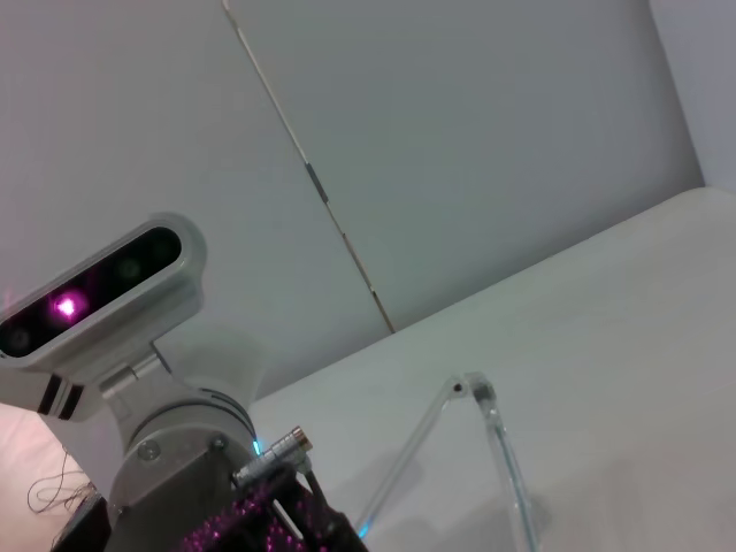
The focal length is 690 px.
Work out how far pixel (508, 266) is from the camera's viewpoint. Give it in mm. 750 millimetres
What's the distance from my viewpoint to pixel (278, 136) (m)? 0.657 metres
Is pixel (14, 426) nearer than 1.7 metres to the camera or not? no
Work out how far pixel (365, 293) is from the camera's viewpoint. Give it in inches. 28.8 inches
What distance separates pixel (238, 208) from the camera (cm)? 67.6 centimetres
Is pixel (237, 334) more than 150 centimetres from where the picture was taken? no
